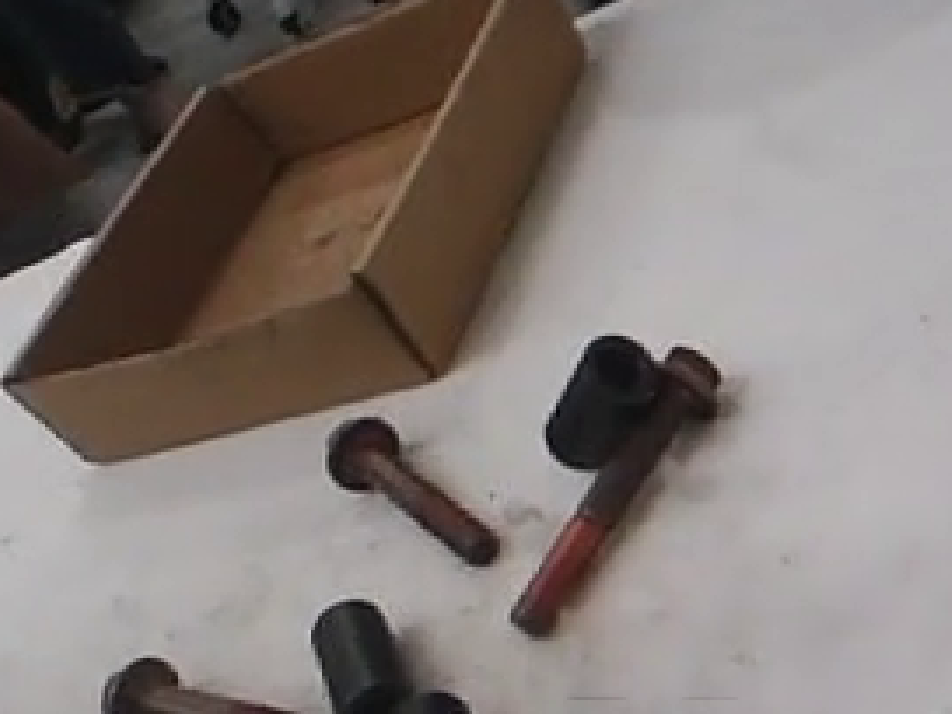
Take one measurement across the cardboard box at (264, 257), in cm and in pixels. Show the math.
Actual size ≈ 18.6 cm
Edges: (8, 374), (556, 125)
Apparent size = √((556 - 8)² + (374 - 125)²) = 602 px
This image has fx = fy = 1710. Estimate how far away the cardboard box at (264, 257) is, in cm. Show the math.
Depth = focal length × actual size / apparent size = 1710 × 18.6 / 602 = 52.8 cm
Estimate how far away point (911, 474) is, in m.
0.347
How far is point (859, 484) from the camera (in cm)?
35.2
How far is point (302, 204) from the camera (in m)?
0.601
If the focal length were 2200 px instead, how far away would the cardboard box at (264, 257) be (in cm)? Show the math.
Depth = focal length × actual size / apparent size = 2200 × 18.6 / 602 = 68.0 cm
